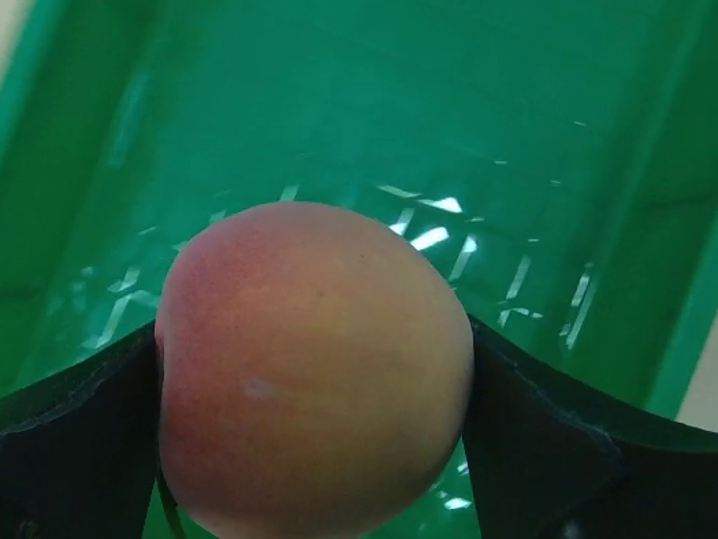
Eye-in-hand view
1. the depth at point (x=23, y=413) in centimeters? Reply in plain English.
From the lens, point (x=23, y=413) is about 8.2 centimetres away.
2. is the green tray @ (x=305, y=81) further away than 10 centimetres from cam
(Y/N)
Y
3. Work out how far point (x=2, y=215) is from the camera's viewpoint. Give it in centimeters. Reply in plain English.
From where the picture was taken, point (x=2, y=215) is about 17.6 centimetres away.
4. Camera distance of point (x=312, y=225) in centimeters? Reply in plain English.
The z-distance from the camera to point (x=312, y=225) is 11.2 centimetres.
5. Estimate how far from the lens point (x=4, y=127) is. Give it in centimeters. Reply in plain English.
From the lens, point (x=4, y=127) is about 16.6 centimetres away.
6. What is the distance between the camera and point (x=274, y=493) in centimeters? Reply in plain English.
Relative to the camera, point (x=274, y=493) sits at a depth of 10.0 centimetres.
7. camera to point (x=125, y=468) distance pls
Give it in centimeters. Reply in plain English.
Relative to the camera, point (x=125, y=468) sits at a depth of 10.9 centimetres.
